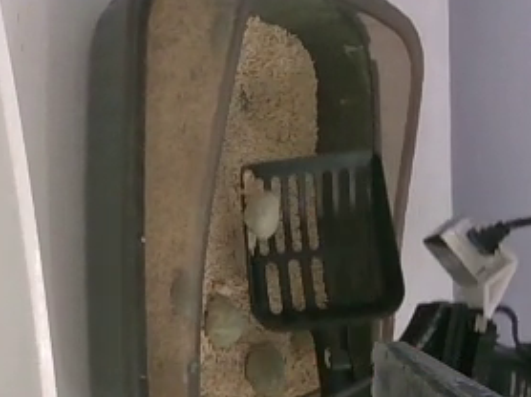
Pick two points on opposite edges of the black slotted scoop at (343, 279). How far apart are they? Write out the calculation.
Real span ≈ 10.4 cm
Edge pixels: (251, 288), (401, 274)
Apparent span = √((401 - 251)² + (288 - 274)²) = 151 px
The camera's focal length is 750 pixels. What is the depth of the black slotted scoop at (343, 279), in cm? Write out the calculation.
Distance from the camera = focal length · real span / apparent span = 750 · 10.4 / 151 = 51.7 cm
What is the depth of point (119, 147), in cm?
39.9
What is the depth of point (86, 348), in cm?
45.7
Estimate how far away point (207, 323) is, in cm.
50.3
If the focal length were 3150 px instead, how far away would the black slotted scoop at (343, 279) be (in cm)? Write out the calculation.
Distance from the camera = focal length · real span / apparent span = 3150 · 10.4 / 151 = 217.0 cm
